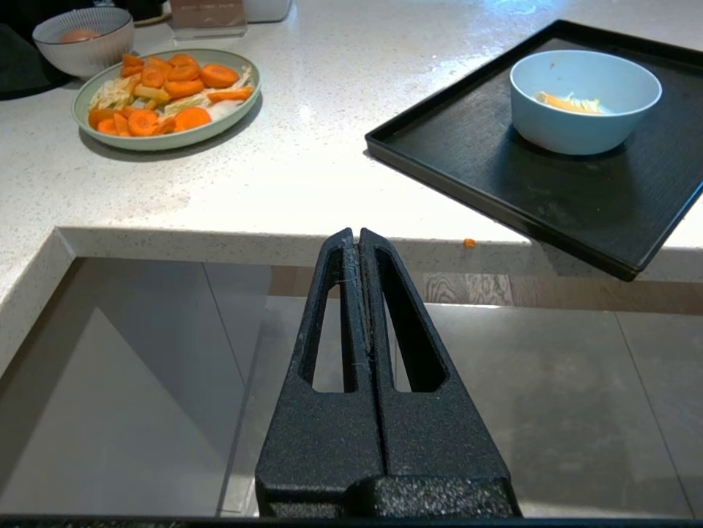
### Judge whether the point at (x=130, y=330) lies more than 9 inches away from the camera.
Yes.

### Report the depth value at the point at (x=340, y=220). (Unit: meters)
0.392

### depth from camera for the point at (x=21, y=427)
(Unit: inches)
14.7

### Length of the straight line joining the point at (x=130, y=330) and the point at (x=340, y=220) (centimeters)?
31.0

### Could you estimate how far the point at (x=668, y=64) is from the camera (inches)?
21.3

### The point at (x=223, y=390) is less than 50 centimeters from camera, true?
No.

